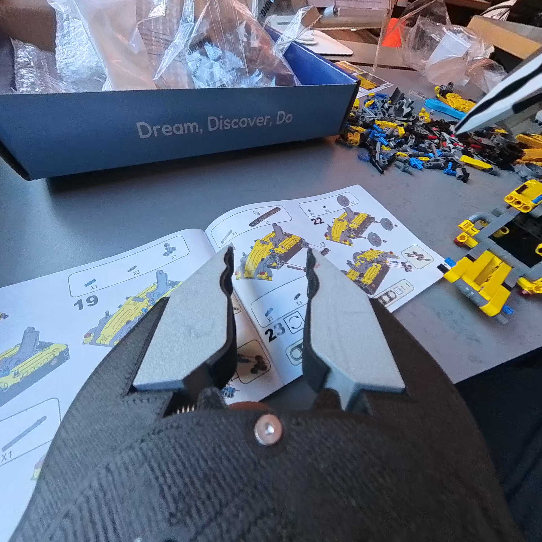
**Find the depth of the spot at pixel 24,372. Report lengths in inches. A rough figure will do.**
~5in

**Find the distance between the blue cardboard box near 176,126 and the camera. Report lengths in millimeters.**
~188mm

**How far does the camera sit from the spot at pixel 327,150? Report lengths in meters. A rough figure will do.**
~0.28m

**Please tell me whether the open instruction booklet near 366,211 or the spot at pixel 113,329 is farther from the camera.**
the open instruction booklet near 366,211

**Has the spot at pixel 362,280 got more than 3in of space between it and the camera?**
yes

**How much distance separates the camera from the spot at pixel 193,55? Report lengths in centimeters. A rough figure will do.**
~22cm

